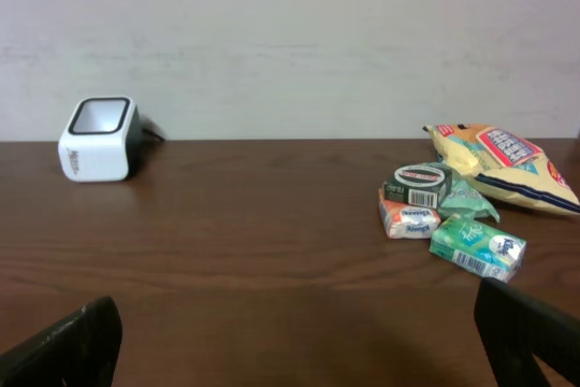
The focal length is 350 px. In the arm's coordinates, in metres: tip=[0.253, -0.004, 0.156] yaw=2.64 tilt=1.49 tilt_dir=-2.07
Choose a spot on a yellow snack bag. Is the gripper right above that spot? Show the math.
Yellow snack bag: at (533, 187)
Where the gripper would land: below the picture
Error right in the picture ≈ 0.272 m
Error up in the picture ≈ 0.275 m
Picture right, in the arm's axes = (cos(yaw), sin(yaw)) = (cos(2.64), sin(2.64)) = (-0.877, 0.481)
Picture up, in the arm's axes = (-sin(yaw), cos(yaw)) = (-0.481, -0.877)
Move = error right × picture right + error up × picture up = 0.272 × (-0.877, 0.481) + 0.275 × (-0.481, -0.877) = (-0.371, -0.110) m
New position = tip + move = (0.253, -0.004) + (-0.371, -0.110) = (-0.118, -0.114) m
Length of the move = √((-0.371)² + (-0.110)²) = 0.387 m
Lined up (within 0.02 m)? 0.387 ≥ 0.02, so no
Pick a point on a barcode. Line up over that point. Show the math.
Barcode: at (466, 261)
Where the gripper would land: below the picture
Error right in the picture ≈ 0.173 m
Error up in the picture ≈ 0.194 m
Picture right, in the arm's axes = (cos(yaw), sin(yaw)) = (cos(2.64), sin(2.64)) = (-0.877, 0.481)
Picture up, in the arm's axes = (-sin(yaw), cos(yaw)) = (-0.481, -0.877)
Move = error right × picture right + error up × picture up = 0.173 × (-0.877, 0.481) + 0.194 × (-0.481, -0.877) = (-0.245, -0.087) m
New position = tip + move = (0.253, -0.004) + (-0.245, -0.087) = (0.008, -0.091) m
Length of the move = √((-0.245)² + (-0.087)²) = 0.260 m
Lined up before moving (within 0.02 m)? 0.260 ≥ 0.02, so no
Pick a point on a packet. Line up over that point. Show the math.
Packet: at (486, 251)
Where the gripper would land: below the picture
Error right in the picture ≈ 0.186 m
Error up in the picture ≈ 0.191 m
Picture right, in the arm's axes = (cos(yaw), sin(yaw)) = (cos(2.64), sin(2.64)) = (-0.877, 0.481)
Picture up, in the arm's axes = (-sin(yaw), cos(yaw)) = (-0.481, -0.877)
Move = error right × picture right + error up × picture up = 0.186 × (-0.877, 0.481) + 0.191 × (-0.481, -0.877) = (-0.255, -0.078) m
New position = tip + move = (0.253, -0.004) + (-0.255, -0.078) = (-0.002, -0.082) m
Length of the move = √((-0.255)² + (-0.078)²) = 0.267 m
Lined up before moving (within 0.02 m)? 0.267 ≥ 0.02, so no
